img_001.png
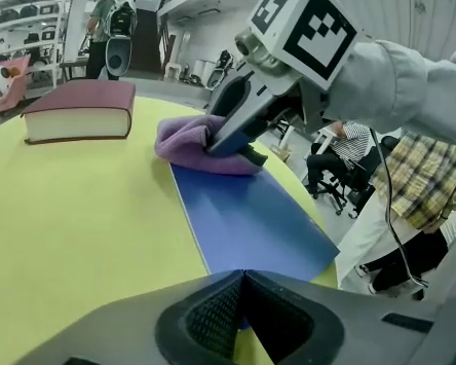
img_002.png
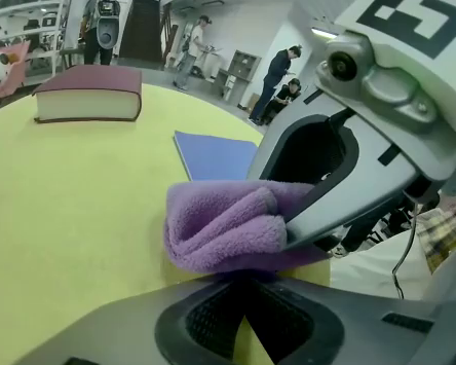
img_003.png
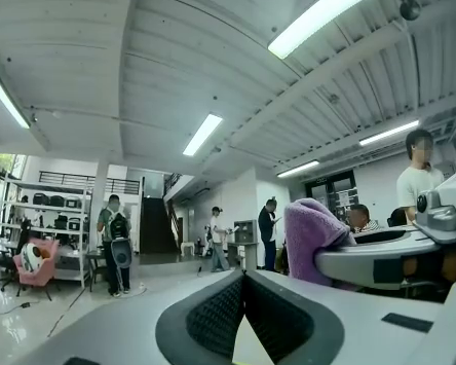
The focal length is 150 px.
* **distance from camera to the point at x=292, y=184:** 208.6 in.
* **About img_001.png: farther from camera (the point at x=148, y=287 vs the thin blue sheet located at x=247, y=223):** The thin blue sheet located at x=247, y=223.
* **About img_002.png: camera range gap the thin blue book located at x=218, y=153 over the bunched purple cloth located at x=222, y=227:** 4.8 in.
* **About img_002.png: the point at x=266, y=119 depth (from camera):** 144.4 in.
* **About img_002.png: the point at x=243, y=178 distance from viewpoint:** 7.8 in.
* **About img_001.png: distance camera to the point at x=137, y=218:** 4.6 in.
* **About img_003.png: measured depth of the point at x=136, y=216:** 180.9 in.
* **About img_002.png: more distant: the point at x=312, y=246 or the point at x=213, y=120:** The point at x=213, y=120.
